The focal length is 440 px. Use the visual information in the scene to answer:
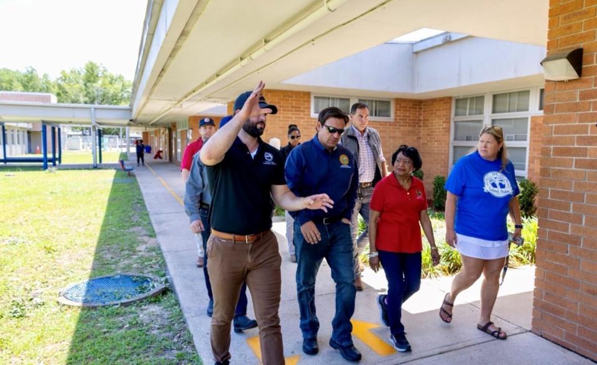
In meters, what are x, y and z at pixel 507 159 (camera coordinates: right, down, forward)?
(1.85, -0.20, 3.88)

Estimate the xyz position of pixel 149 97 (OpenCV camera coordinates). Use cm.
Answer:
(-485, -275, 1426)

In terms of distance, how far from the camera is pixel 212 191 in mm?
3012

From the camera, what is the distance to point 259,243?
10.00ft

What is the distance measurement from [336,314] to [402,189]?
1193 mm

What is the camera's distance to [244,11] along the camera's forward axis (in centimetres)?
505

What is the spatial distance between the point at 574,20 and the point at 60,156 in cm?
3191

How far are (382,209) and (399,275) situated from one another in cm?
58

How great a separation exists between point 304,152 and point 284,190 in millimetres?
509

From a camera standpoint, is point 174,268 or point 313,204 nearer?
point 313,204

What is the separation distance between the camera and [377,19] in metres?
5.15

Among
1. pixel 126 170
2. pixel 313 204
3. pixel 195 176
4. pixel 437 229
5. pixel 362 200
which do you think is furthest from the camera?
pixel 126 170

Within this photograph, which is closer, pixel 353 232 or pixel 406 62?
pixel 353 232

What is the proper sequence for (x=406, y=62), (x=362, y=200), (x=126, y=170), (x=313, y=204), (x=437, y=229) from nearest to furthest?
(x=313, y=204) < (x=362, y=200) < (x=437, y=229) < (x=406, y=62) < (x=126, y=170)

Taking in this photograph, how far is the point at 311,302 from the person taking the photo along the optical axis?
374cm

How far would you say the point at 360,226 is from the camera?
25.1 feet

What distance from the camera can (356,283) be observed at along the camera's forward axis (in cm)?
507

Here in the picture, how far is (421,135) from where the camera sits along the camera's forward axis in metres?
13.0

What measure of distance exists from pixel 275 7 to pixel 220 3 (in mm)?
620

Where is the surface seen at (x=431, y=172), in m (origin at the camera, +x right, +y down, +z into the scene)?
(3.81, -0.28, 12.52)

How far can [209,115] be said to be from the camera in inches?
788

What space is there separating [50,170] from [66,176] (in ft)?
11.7

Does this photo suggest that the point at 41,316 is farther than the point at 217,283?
Yes
